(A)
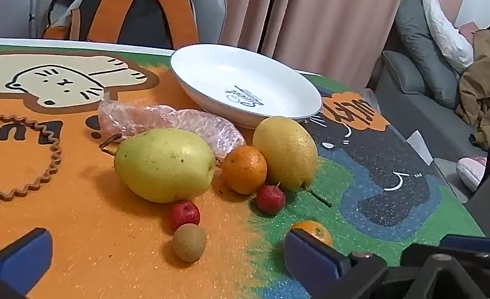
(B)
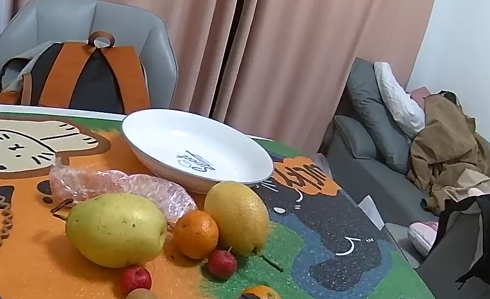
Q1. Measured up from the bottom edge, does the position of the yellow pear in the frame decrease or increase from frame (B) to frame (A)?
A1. increase

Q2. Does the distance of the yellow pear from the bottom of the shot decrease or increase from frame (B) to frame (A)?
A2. increase

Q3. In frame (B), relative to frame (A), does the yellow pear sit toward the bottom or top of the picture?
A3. bottom

